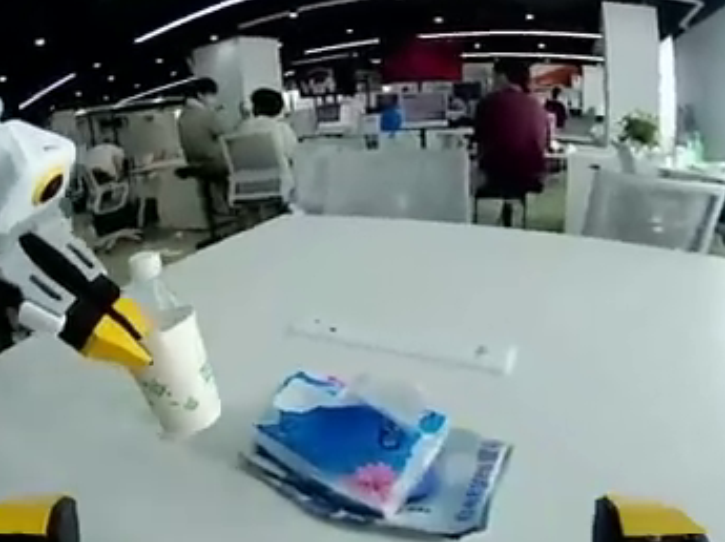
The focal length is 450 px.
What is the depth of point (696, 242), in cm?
93.0
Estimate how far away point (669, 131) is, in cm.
363.8
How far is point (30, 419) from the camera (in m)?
0.46
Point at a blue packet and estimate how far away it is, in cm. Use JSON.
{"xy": [360, 440], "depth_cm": 33.3}
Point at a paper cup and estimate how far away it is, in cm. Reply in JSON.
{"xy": [177, 383], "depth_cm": 30.5}
